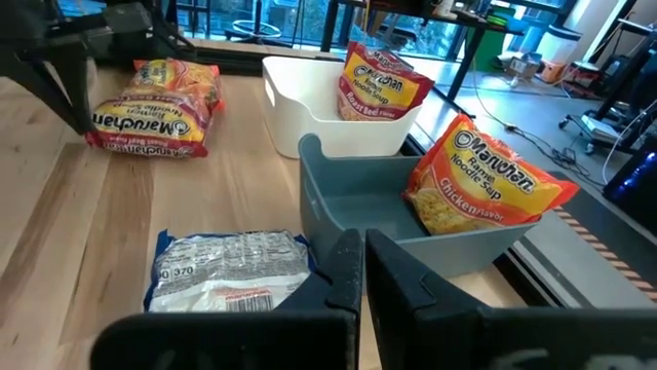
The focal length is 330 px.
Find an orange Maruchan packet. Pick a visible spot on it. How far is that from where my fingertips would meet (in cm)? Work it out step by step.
Where the fingertips would meet: pixel (368, 243), depth ~ 10.9 cm
Orange Maruchan packet: pixel (477, 189), depth ~ 31.5 cm
Forward = object depth - fingertip depth = 31.5 - 10.9 = 20.6 cm
Right of the fingertips ~ 12.4 cm
Down from the fingertips ~ -1.5 cm
Total distance = sqrt(forward**2 + right**2 + down**2) = sqrt(20.6**2 + 12.4**2 + (-1.5)**2) = 24.1 cm
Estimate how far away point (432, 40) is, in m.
3.670
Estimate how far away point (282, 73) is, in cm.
46.7
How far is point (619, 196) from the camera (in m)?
2.297
